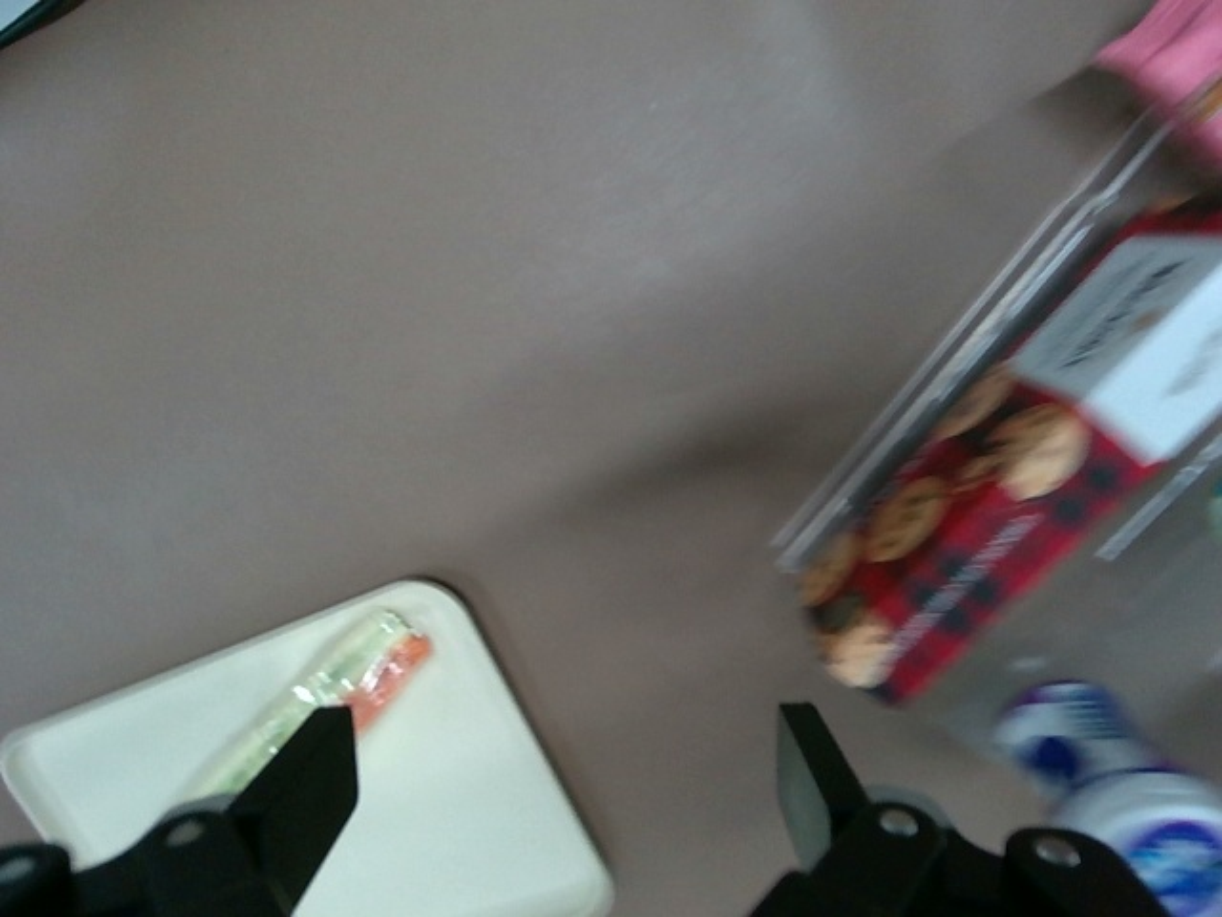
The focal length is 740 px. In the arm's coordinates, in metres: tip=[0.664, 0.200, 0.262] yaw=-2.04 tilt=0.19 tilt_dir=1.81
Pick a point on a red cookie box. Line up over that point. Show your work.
Red cookie box: pixel (974, 524)
Spot straight below the gripper: (671, 437)
Offset right in the image ≈ 0.128 m
Offset up in the image ≈ -0.010 m
Image right, in the arm's axes = (cos(yaw), sin(yaw)) = (cos(-2.04), sin(-2.04)) = (-0.452, -0.892)
Image up, in the arm's axes = (-sin(yaw), cos(yaw)) = (0.892, -0.452)
Move = offset right × image right + offset up × image up = 0.128 × (-0.452, -0.892) + (-0.010) × (0.892, -0.452) = (-0.067, -0.110) m
New position = tip + move = (0.664, 0.200) + (-0.067, -0.110) = (0.597, 0.090) m
Length of the move = √((-0.067)² + (-0.110)²) = 0.129 m
Lined up before the move (within 0.02 m)? 0.129 ≥ 0.02, so no
